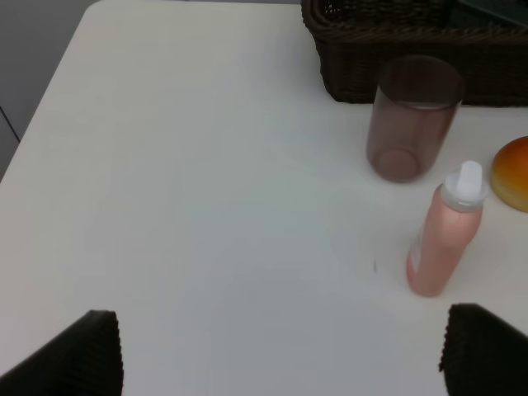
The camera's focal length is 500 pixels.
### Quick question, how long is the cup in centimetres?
11.2cm

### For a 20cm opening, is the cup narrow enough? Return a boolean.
true

